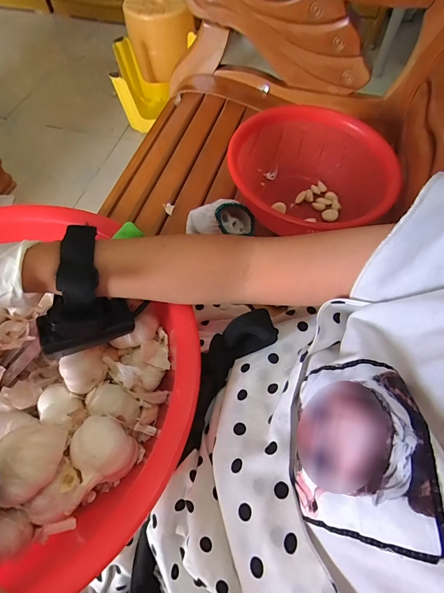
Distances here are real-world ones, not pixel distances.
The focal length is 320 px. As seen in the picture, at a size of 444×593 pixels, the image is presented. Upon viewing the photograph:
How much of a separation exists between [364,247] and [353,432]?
11.1cm

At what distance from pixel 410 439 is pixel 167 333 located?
0.212 meters

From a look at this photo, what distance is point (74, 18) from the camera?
1.547 m

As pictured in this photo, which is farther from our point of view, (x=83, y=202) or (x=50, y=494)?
(x=83, y=202)

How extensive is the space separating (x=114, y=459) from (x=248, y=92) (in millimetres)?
791

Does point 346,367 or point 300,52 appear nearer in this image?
point 346,367

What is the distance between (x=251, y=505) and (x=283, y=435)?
0.044 metres

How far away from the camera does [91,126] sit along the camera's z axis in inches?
44.97

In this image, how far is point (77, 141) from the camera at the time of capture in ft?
3.743

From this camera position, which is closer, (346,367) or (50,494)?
(346,367)

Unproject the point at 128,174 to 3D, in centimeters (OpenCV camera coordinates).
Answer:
(-17.6, -22.9, 60.7)

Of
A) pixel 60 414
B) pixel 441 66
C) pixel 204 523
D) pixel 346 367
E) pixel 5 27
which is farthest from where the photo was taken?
pixel 5 27

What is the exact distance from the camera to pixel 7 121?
1214 mm

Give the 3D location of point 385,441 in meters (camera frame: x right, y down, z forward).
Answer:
(0.070, 0.062, 0.139)

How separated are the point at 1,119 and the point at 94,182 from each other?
21.85 inches

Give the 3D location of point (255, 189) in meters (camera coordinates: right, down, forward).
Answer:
(0.064, -0.204, 0.617)

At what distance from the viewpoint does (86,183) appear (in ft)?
3.428

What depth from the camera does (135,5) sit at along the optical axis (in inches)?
42.82

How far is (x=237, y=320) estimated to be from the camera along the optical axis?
0.267 metres

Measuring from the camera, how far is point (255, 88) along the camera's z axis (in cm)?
74.3

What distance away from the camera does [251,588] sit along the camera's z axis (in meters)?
0.173

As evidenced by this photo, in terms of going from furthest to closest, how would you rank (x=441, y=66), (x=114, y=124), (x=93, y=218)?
(x=114, y=124)
(x=441, y=66)
(x=93, y=218)

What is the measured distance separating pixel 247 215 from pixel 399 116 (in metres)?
0.496
